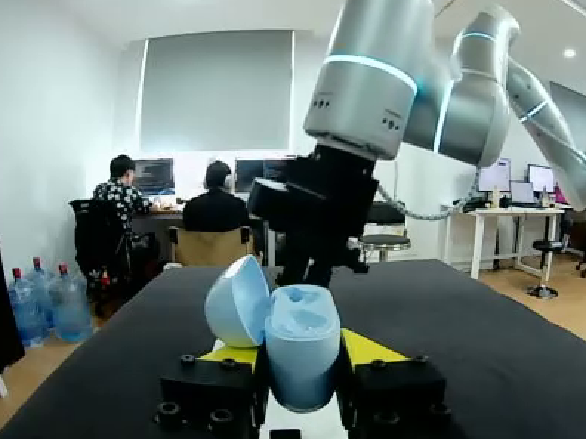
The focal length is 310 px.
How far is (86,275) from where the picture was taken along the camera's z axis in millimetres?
1753

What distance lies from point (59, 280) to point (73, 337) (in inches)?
14.53

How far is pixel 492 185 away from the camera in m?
2.491

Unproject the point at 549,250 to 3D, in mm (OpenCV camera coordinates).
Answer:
(2173, 276, 1976)

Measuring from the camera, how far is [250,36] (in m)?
2.740

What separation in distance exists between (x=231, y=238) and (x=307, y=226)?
1432 millimetres

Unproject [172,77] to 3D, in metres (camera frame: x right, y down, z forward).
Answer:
(-1.221, -1.419, 2.736)

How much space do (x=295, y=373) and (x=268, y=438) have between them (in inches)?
6.62

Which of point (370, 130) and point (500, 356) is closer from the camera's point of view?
point (370, 130)

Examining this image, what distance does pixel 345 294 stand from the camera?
1.768 ft

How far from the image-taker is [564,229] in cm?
224.9

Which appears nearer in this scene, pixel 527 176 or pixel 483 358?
pixel 483 358

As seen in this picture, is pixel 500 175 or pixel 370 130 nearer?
pixel 370 130

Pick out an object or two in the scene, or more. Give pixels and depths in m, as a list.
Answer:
- open pale-blue plastic earbud case (301, 348): 0.092 m

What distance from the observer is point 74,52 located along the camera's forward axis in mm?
1891

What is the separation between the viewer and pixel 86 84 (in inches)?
85.02

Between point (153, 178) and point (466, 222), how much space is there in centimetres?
299.4

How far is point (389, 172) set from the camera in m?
2.969
